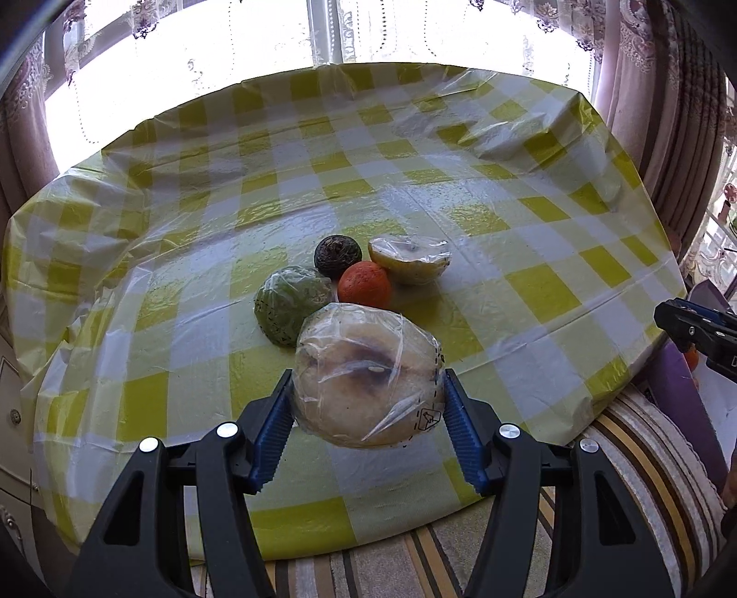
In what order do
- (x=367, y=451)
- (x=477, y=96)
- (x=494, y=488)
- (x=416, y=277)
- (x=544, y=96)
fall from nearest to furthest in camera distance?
(x=494, y=488)
(x=367, y=451)
(x=416, y=277)
(x=544, y=96)
(x=477, y=96)

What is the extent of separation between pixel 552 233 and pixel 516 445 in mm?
281

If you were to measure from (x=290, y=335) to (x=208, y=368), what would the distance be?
7.0 cm

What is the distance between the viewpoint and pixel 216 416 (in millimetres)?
155

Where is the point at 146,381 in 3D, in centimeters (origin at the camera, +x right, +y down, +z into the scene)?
(-18.0, 6.1, 17.0)

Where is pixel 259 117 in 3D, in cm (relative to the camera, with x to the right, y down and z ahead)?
(-20.7, -35.3, 41.6)

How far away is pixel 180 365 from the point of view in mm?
180

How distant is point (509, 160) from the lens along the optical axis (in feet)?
1.23

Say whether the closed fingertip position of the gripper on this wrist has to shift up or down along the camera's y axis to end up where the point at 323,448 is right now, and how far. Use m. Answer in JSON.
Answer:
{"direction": "down", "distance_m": 0.045}

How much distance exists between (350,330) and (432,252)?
4.23 inches

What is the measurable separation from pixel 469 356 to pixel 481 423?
0.10m

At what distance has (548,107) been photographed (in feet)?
1.02

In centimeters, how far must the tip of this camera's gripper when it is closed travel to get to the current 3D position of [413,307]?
8.8

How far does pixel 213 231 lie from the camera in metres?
0.30

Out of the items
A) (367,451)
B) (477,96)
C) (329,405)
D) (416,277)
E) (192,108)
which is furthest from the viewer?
(477,96)

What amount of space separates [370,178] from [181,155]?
35.5 cm

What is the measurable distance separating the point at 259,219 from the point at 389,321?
25.3 cm

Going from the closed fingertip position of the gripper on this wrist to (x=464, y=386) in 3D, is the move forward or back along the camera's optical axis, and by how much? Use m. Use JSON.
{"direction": "forward", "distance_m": 0.032}

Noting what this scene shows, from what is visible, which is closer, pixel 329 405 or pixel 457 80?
pixel 329 405

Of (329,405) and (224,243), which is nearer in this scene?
(329,405)

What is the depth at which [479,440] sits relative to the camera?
0.233 ft

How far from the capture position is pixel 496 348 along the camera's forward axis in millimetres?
177

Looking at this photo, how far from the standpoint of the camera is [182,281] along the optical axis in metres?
0.24

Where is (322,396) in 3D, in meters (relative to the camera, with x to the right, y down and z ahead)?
(-0.017, 0.033, 0.097)

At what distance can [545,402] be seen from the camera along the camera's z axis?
148 mm

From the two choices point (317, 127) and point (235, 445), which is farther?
point (317, 127)

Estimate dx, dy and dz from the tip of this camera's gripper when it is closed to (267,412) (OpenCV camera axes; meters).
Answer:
(-0.034, 0.000, -0.046)
